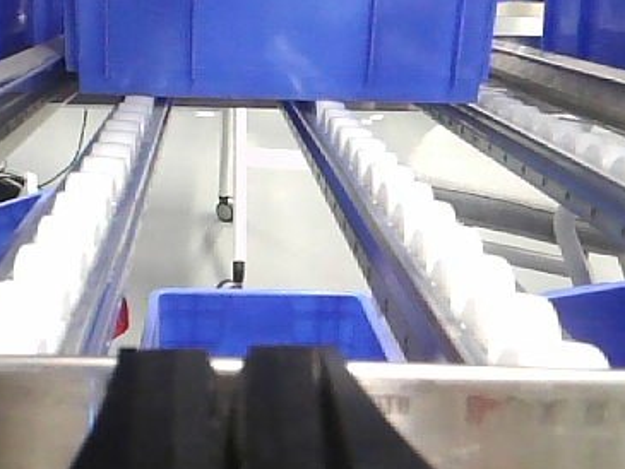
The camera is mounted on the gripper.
Looking at the spot at 293,451 and the white roller tracks at pixel 74,243, the camera sits closer to the spot at 293,451.
Measured point to point, the white roller tracks at pixel 74,243 and the spot at 293,451 are 25.4cm apart.
The estimated depth of the spot at 14,257 from the camera is 30.8cm.
Taking depth into account, the spot at 93,385 and the spot at 14,257 are 14.6cm apart.
From the viewpoint of this photo, the spot at 274,308 is 100.1cm away.
Comparing how far the spot at 526,396 and the spot at 211,416 are from the camera, the nearer is the spot at 211,416.
